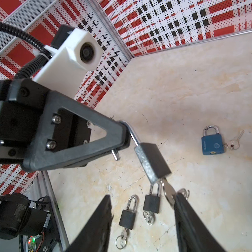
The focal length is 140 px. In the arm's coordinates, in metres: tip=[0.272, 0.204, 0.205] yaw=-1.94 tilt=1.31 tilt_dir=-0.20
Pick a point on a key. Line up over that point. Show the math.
Key: at (169, 191)
Going straight down, the gripper lands at: (209, 243)
Error right in the picture ≈ 0.021 m (as if seen from straight overhead; perspective puts the point's pixel left of the landing spot)
Error up in the picture ≈ 0.005 m
Picture right, in the arm's axes = (cos(yaw), sin(yaw)) = (cos(-1.94), sin(-1.94)) = (-0.361, -0.933)
Picture up, in the arm's axes = (-sin(yaw), cos(yaw)) = (0.933, -0.361)
Move = error right × picture right + error up × picture up = 0.021 × (-0.361, -0.933) + 0.005 × (0.933, -0.361) = (-0.003, -0.021) m
New position = tip + move = (0.272, 0.204) + (-0.003, -0.021) = (0.269, 0.183) m
Length of the move = √((-0.003)² + (-0.021)²) = 0.021 m
Already lined up (within 0.02 m)? 0.021 ≥ 0.02, so no
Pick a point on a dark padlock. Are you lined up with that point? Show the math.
Dark padlock: at (153, 162)
Going straight down, the gripper lands at: (209, 243)
Error right in the picture ≈ 0.015 m (as if seen from straight overhead; perspective puts the point's pixel left of the landing spot)
Error up in the picture ≈ 0.022 m
Picture right, in the arm's axes = (cos(yaw), sin(yaw)) = (cos(-1.94), sin(-1.94)) = (-0.361, -0.933)
Picture up, in the arm's axes = (-sin(yaw), cos(yaw)) = (0.933, -0.361)
Move = error right × picture right + error up × picture up = 0.015 × (-0.361, -0.933) + 0.022 × (0.933, -0.361) = (0.015, -0.022) m
New position = tip + move = (0.272, 0.204) + (0.015, -0.022) = (0.287, 0.182) m
Length of the move = √(0.015² + (-0.022)²) = 0.027 m
Lined up (within 0.02 m)? 0.027 ≥ 0.02, so no
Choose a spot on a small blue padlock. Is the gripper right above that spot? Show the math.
Small blue padlock: at (212, 144)
Going straight down, the gripper lands at: (209, 243)
Error right in the picture ≈ 0.057 m
Error up in the picture ≈ 0.137 m
Picture right, in the arm's axes = (cos(yaw), sin(yaw)) = (cos(-1.94), sin(-1.94)) = (-0.361, -0.933)
Picture up, in the arm's axes = (-sin(yaw), cos(yaw)) = (0.933, -0.361)
Move = error right × picture right + error up × picture up = 0.057 × (-0.361, -0.933) + 0.137 × (0.933, -0.361) = (0.107, -0.103) m
New position = tip + move = (0.272, 0.204) + (0.107, -0.103) = (0.379, 0.101) m
Length of the move = √(0.107² + (-0.103)²) = 0.149 m
Lined up (within 0.02 m)? 0.149 ≥ 0.02, so no
